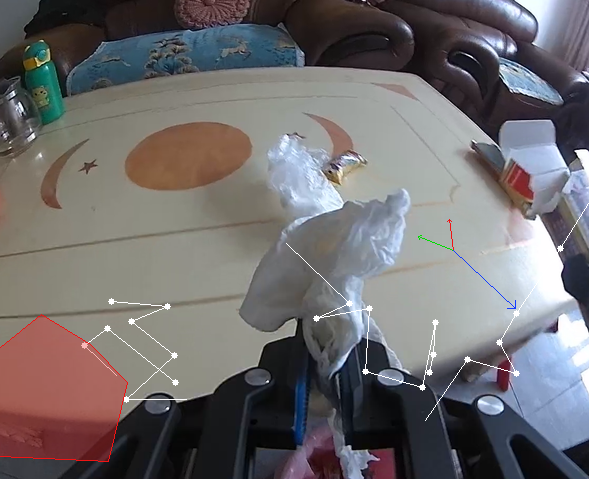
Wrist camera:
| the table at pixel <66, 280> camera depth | 31.5cm. |
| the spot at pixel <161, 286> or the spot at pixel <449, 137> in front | The spot at pixel <161, 286>. |
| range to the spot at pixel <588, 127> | 151.1cm. |
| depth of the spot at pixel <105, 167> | 45.2cm. |
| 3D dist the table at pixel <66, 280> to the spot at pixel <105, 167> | 21.7cm. |
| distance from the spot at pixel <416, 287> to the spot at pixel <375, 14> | 116.0cm. |
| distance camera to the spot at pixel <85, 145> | 49.4cm. |
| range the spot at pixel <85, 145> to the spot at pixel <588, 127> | 280.7cm. |
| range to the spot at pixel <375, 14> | 100.8cm. |
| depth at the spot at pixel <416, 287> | 34.1cm. |
